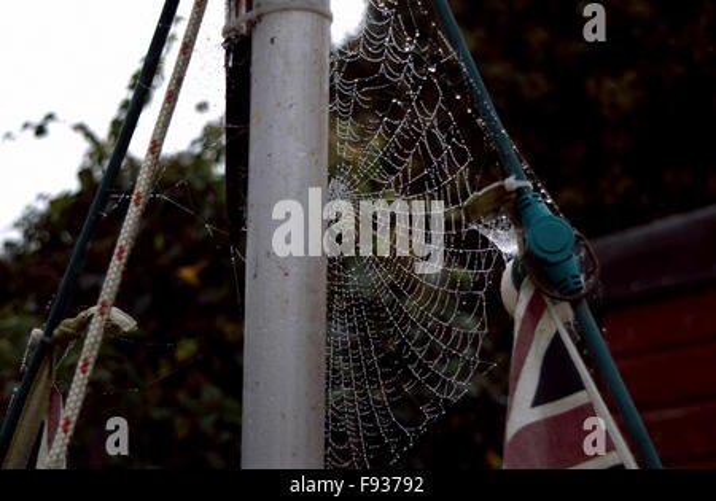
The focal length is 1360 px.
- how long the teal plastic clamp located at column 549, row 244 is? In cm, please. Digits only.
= 7.3
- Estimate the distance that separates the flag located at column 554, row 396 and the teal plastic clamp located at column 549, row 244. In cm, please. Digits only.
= 9.4
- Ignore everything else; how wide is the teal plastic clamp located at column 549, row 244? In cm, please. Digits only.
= 3.1
